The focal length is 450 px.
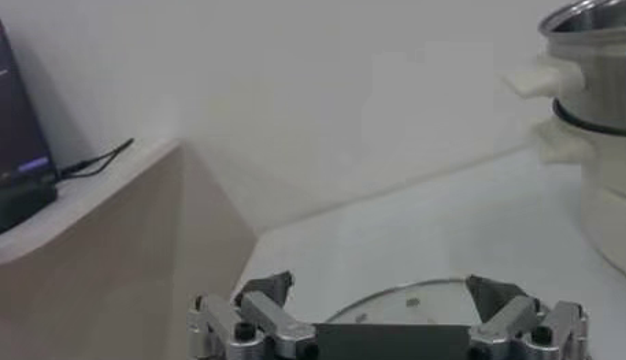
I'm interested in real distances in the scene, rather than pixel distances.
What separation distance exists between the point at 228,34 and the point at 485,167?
17.13 inches

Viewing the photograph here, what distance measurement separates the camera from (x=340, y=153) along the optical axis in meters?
0.723

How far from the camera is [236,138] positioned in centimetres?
74.0

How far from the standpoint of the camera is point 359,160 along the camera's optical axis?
723mm

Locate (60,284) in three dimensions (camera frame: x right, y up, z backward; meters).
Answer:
(-0.466, -0.193, -0.896)

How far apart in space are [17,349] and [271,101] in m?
0.746

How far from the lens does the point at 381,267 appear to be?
0.539 meters

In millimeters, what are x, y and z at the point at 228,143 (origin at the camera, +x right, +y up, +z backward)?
(-134, 60, -745)

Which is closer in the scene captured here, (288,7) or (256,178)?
(288,7)

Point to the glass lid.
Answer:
[403,301]

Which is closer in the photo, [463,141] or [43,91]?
[463,141]

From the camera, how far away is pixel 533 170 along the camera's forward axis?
59.5cm

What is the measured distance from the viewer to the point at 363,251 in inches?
23.37

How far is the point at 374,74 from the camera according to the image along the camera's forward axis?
0.669 m

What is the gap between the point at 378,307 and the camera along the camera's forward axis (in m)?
0.473

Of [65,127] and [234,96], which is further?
[65,127]

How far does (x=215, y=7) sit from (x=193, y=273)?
46.1cm

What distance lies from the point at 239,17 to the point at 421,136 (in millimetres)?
326
